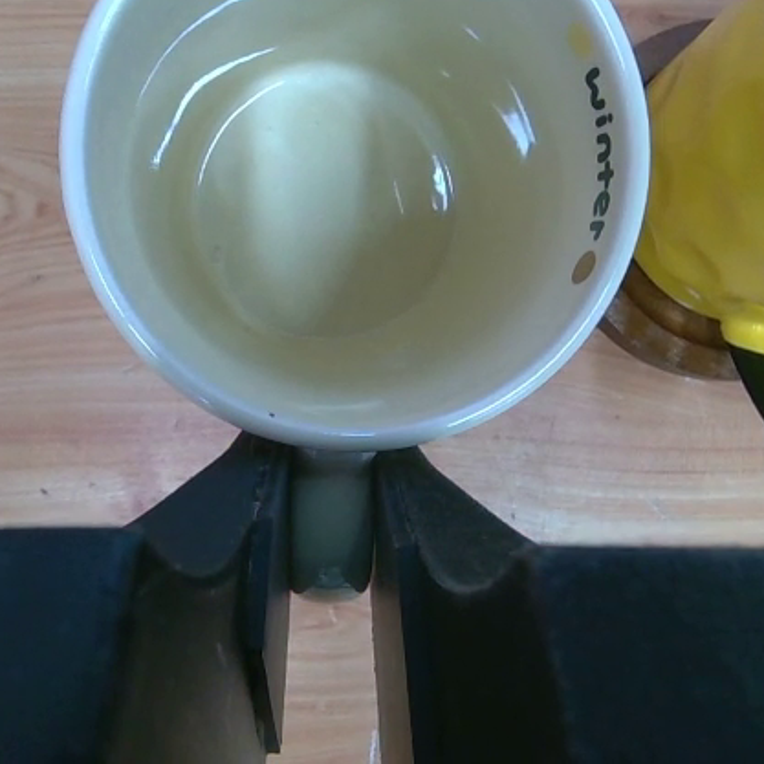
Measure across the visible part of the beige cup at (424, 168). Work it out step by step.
Actual span ~ 7.8 cm
Endpoints: (61, 168), (647, 168)
Apparent span = 647 - 61 = 586 px
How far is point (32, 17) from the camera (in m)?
0.213
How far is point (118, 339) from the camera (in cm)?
21.1
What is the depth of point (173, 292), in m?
0.113
